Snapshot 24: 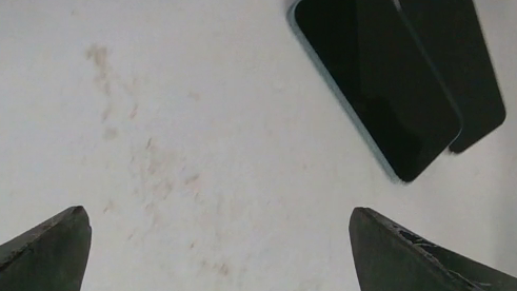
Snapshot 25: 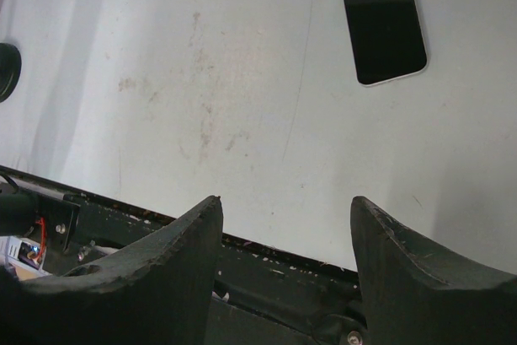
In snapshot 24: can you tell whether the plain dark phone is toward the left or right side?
right
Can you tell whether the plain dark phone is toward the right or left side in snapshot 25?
right
